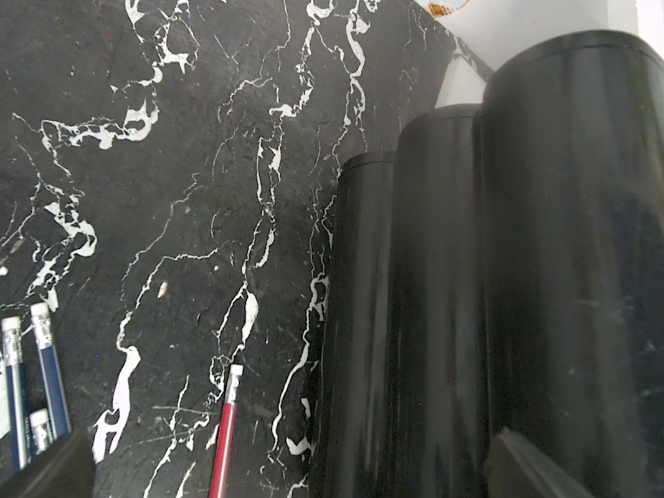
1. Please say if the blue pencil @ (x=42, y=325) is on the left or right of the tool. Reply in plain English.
With respect to the fingers, the blue pencil @ (x=42, y=325) is located on the left.
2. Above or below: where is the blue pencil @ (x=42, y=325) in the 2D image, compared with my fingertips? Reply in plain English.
The blue pencil @ (x=42, y=325) appears above the fingertips in the 2D image.
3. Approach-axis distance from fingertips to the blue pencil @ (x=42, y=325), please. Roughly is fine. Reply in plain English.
Looking down the gripper's axis, the fingertips are behind the blue pencil @ (x=42, y=325) by 0.09 metres.
